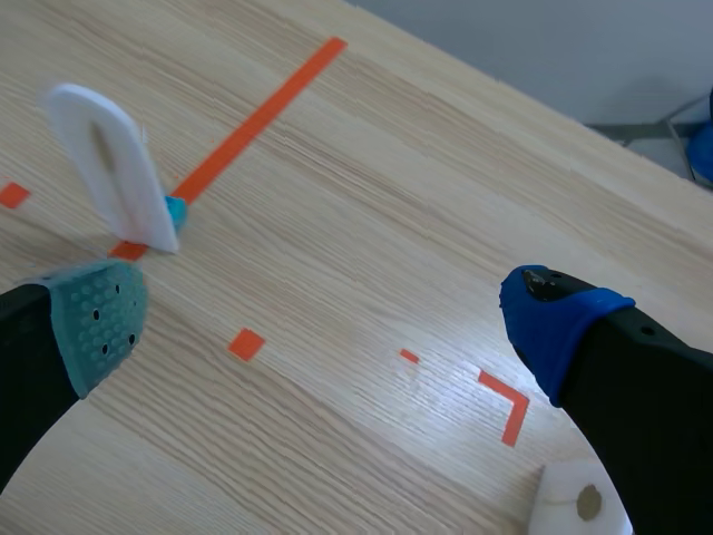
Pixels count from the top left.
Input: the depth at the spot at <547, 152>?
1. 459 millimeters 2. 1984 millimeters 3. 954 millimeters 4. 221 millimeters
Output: 1.
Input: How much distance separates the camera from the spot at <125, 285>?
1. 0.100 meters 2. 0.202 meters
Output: 1.
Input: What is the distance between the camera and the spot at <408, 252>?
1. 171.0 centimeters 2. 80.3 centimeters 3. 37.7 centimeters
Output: 3.
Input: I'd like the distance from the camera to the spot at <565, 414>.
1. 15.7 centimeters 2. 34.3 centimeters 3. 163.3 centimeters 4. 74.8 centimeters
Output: 2.
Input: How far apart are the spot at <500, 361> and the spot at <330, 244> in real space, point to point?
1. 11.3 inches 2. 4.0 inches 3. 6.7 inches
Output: 3.
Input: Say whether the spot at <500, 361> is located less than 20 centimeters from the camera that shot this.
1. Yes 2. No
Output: 2.
